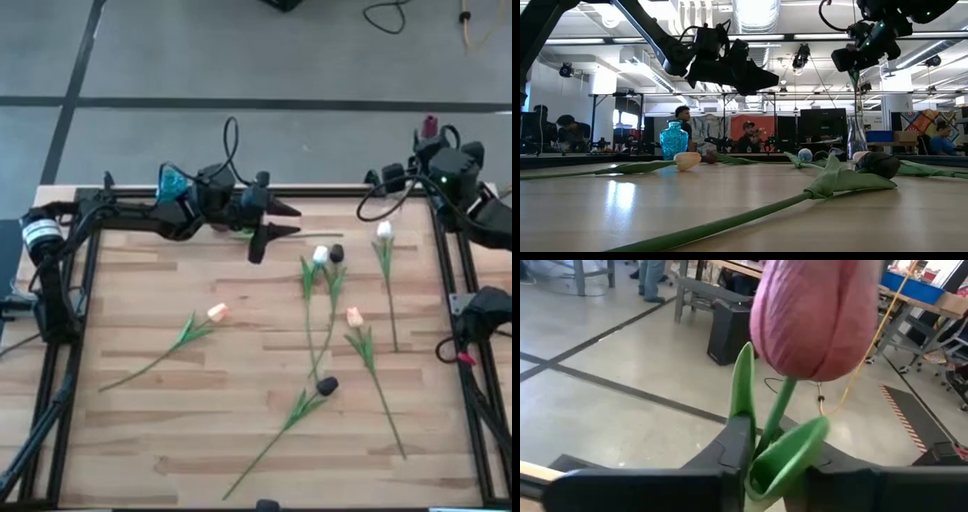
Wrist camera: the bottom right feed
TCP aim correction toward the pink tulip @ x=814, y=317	Right: 10 mm, up: 51 mm.
